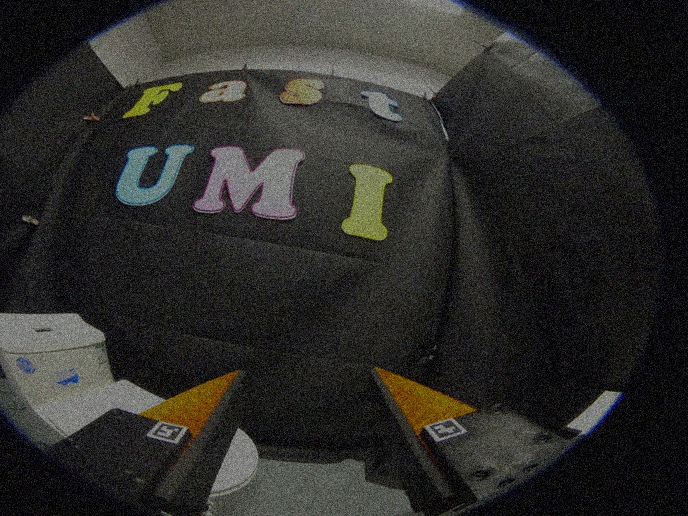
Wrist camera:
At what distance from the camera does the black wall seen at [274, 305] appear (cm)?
~70.7 cm.

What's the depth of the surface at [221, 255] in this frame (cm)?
~69.6 cm.

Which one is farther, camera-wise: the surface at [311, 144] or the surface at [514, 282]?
The surface at [311, 144].

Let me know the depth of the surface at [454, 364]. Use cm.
~69.5 cm.

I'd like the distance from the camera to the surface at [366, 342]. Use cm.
~74.6 cm.

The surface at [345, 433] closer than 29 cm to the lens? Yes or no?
No.

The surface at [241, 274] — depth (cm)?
~70.1 cm.

